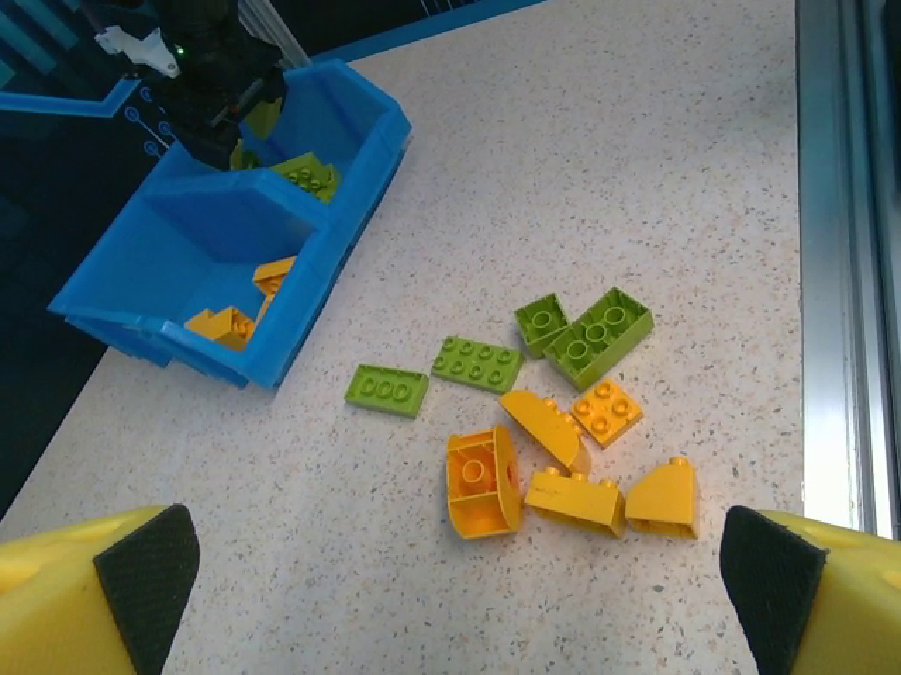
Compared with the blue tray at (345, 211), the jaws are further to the right in the image.
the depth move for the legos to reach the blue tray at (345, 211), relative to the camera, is farther
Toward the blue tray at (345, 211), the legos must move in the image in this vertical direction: up.
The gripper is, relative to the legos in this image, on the left.
